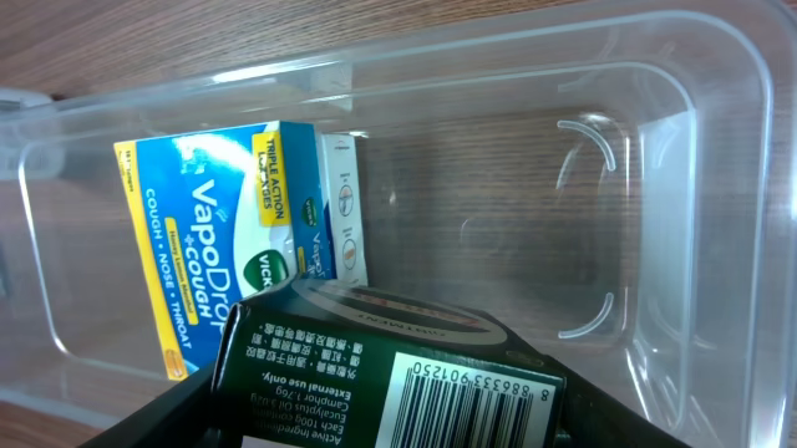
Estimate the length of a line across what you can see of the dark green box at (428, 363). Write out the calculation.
Actual size ~ 6.3 cm
Edges: (217, 363), (546, 363)
Size in pixels = 546 - 217 = 329 px
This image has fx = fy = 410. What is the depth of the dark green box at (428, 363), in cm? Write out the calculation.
Depth = focal length * actual size / size in pixels = 410 * 6.3 / 329 = 7.9 cm
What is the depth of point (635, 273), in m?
0.178
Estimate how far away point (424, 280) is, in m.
0.215
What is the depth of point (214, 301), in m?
0.169
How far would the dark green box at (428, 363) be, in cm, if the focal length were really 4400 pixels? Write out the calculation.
Depth = focal length * actual size / size in pixels = 4400 * 6.3 / 329 = 84.3 cm
